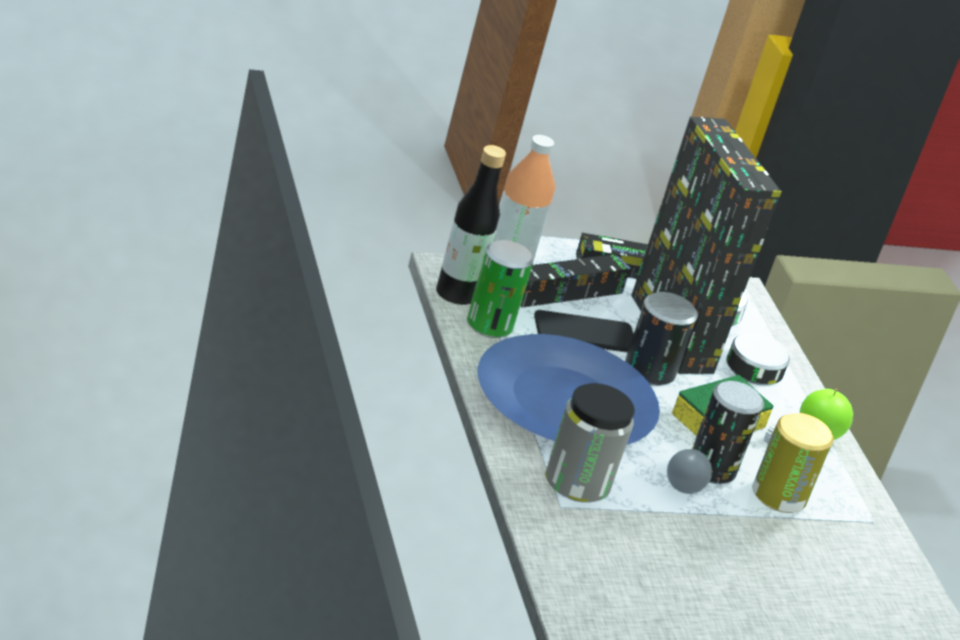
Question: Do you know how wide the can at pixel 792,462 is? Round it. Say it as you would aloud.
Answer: seven centimetres

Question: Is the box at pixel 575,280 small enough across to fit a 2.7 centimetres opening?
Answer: no

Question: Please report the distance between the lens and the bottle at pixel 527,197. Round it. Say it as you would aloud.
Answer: two hundred sixty-seven centimetres

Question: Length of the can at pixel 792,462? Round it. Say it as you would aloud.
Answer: thirteen centimetres

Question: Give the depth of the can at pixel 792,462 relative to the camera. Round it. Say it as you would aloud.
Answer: two hundred forty centimetres

